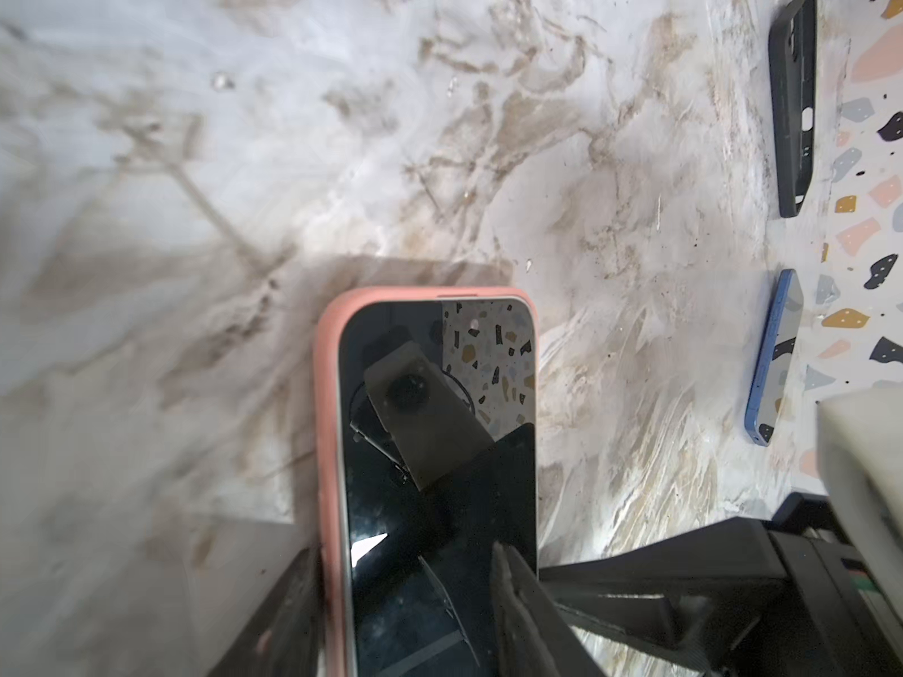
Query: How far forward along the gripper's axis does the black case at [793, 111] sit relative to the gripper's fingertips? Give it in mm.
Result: 286 mm
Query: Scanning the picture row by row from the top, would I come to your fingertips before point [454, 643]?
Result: yes
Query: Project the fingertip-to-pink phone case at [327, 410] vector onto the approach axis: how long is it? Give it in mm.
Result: 12 mm
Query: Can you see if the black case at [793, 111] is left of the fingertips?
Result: no
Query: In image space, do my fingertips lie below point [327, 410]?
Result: yes
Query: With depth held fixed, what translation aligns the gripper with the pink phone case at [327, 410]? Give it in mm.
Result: 18 mm to the left / 37 mm up
